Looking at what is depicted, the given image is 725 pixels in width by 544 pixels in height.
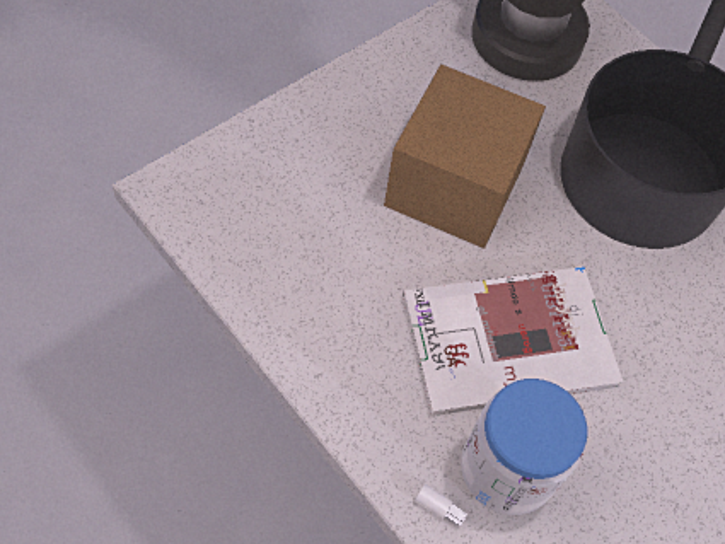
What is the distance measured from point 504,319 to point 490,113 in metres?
0.188

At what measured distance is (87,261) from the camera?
5.089ft

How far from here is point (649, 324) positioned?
87.9 cm

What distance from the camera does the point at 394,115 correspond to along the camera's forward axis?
97.8 cm

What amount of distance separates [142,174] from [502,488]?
1.493 feet

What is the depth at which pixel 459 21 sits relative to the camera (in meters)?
1.048

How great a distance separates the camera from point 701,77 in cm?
93.0

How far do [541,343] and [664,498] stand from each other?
168mm

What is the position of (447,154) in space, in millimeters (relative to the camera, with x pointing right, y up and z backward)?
(75, 104, -841)

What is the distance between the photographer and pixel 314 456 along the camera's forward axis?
4.652ft

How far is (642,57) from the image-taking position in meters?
0.922

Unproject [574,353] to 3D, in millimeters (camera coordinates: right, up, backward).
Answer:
(189, -73, -846)

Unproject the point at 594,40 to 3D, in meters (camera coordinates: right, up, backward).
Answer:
(0.255, 0.255, -1.049)

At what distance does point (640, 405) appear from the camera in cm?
83.9

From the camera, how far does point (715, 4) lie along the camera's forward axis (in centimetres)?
94.1
